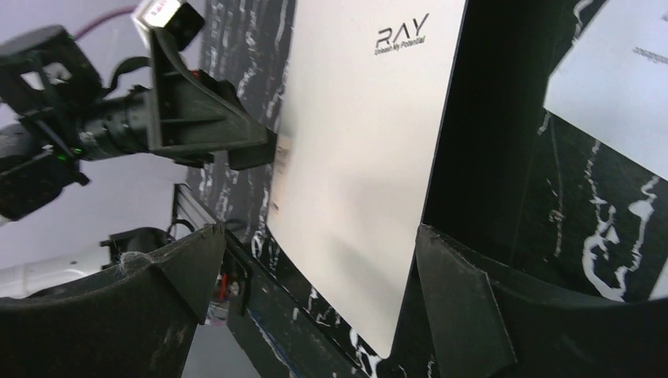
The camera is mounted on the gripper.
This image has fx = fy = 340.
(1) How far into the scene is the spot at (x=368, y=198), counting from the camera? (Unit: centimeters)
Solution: Its depth is about 18.6cm.
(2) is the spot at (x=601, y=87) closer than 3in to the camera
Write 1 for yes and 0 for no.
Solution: 0
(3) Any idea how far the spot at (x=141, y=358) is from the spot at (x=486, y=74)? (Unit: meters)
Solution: They're about 0.205m apart.
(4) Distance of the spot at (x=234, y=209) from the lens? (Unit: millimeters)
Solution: Close to 499mm.
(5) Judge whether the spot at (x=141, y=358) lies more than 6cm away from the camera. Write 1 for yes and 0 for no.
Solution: 1
